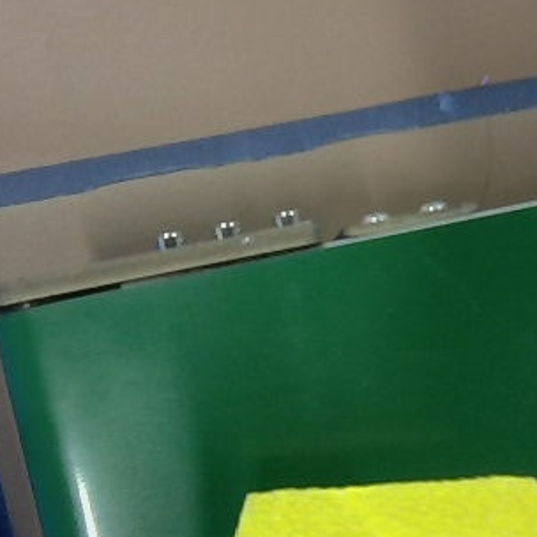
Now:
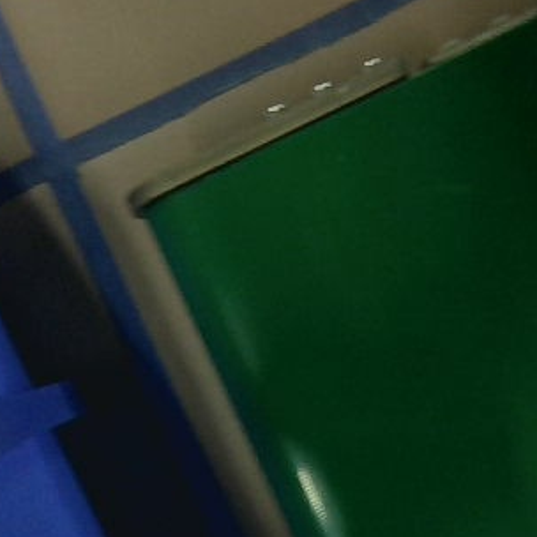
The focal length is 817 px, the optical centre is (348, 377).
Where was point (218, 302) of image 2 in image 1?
[47, 439]
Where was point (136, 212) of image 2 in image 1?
out of view
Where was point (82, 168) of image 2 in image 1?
out of view
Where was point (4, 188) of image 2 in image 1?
out of view
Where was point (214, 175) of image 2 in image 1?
[77, 298]
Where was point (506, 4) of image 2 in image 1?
[449, 166]
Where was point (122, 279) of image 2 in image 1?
out of view
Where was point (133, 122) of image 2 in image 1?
[21, 185]
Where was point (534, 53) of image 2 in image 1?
[458, 254]
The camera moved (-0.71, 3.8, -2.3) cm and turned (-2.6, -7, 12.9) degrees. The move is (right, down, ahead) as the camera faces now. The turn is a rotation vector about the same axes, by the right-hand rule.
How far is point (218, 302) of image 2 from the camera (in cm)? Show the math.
In image 1: (47, 439)
Lens distortion: small
Without the rotation = (47, 439) rotated by (2.6, 7, -12.9) degrees = (172, 453)
Disparity in y = 453 − 302 = 151 px
Pixels from centre = 453 − 377 = 76 px
Depth = (focal length × move down − pixels from centre × move ahead) ÷ disparity = (817 × 3.8 − 76 × (-2.3)) ÷ 151 = (3104.6 − (-174.8)) ÷ 151 = 3279.4 ÷ 151 = 21.7 cm
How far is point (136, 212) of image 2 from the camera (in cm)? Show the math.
In image 1: out of view, so can't triangulate
Depth by eye ≈ 21.9 cm
